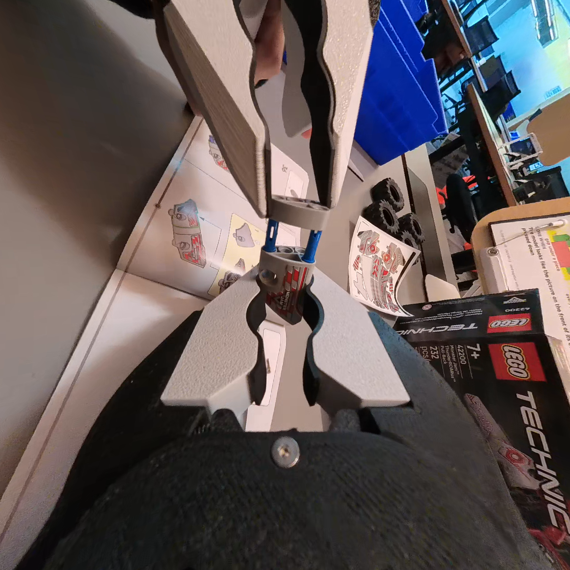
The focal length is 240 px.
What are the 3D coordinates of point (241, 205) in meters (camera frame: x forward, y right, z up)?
(0.211, -0.038, 0.070)

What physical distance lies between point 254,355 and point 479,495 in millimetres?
59

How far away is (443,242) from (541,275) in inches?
10.33

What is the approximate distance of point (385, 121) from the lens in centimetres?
35.3

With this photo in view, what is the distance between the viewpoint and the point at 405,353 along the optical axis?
0.250 ft

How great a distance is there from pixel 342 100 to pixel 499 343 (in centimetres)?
23.8

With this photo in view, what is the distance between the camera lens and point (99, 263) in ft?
0.451

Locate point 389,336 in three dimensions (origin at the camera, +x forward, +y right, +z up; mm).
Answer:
(83, 36, -18)

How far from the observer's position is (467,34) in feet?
9.167

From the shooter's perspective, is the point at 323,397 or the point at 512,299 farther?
the point at 512,299

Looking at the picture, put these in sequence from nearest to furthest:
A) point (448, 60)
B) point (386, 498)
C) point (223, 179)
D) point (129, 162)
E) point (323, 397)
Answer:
point (386, 498) < point (323, 397) < point (129, 162) < point (223, 179) < point (448, 60)

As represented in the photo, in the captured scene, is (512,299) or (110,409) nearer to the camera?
(110,409)

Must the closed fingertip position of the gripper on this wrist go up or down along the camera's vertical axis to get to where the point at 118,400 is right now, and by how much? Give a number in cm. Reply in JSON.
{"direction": "down", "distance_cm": 4.5}

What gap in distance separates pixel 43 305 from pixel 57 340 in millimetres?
19

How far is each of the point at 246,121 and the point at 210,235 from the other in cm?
9.9

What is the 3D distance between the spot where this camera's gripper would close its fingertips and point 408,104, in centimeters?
33.4

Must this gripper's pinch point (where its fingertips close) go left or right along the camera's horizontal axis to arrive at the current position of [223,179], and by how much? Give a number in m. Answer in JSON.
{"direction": "left", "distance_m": 0.053}

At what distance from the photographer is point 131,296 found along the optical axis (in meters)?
0.142

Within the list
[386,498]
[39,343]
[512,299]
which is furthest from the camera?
[512,299]

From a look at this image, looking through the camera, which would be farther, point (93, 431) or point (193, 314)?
point (193, 314)

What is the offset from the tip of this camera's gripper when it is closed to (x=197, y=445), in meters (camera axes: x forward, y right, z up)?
(-0.102, -0.018, -0.048)

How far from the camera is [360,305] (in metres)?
0.097

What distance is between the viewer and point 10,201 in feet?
0.396

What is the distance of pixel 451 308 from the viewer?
0.287 m

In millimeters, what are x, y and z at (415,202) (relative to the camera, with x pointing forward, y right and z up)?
(495, 269, 171)

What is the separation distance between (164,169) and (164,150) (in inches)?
0.67

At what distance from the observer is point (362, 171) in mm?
380
